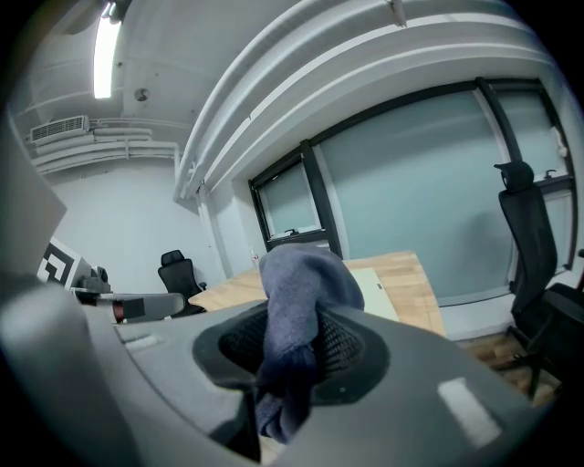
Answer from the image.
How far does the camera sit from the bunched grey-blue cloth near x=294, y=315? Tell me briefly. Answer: Looks like 72 mm.
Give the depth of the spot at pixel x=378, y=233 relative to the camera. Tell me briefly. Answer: About 1046 mm.
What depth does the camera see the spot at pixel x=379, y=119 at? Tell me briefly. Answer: Depth: 812 mm.
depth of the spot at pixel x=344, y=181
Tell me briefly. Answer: About 1128 mm from the camera.
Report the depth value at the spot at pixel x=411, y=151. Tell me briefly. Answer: The depth is 749 mm.
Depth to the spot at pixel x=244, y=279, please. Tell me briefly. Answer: Approximately 1065 mm.
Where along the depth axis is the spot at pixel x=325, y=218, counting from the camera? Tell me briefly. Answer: It's roughly 1204 mm from the lens.
